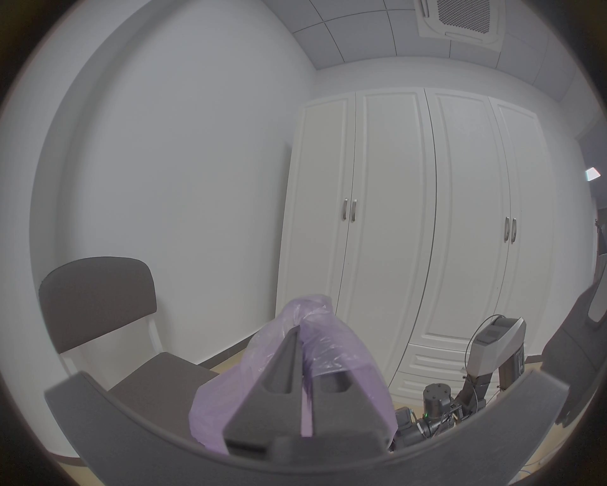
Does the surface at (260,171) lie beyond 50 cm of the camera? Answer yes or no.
yes

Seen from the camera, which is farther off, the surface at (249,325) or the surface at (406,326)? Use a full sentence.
From the camera's viewpoint, the farther of the surface at (249,325) and the surface at (406,326) is the surface at (249,325).

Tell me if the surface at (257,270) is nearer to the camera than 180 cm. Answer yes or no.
yes

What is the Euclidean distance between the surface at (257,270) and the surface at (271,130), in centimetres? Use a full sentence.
Between the surface at (257,270) and the surface at (271,130), the distance is 102.2 cm.

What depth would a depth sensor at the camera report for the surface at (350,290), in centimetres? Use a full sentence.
The camera is separated from the surface at (350,290) by 79.3 cm.

